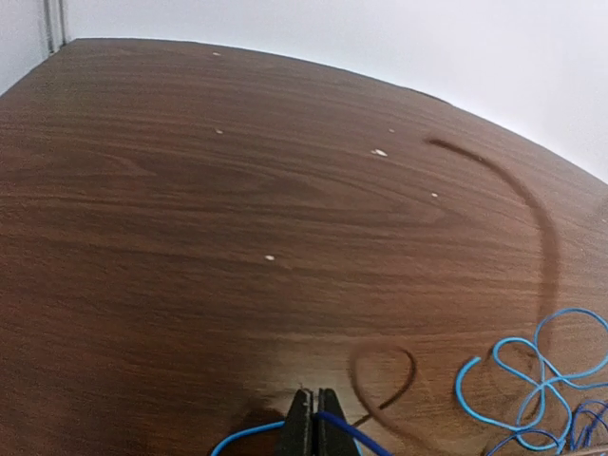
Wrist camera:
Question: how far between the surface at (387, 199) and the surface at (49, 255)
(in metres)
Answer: 0.207

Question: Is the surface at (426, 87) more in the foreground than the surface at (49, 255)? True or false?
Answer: false

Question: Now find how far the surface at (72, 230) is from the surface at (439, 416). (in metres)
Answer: 0.205

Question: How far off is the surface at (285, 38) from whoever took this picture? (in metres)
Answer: 0.350

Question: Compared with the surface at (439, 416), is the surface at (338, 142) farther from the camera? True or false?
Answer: true

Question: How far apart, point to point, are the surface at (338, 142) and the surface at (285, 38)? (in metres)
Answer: 0.212

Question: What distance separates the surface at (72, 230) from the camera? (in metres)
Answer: 0.135

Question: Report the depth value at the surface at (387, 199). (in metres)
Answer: 0.215

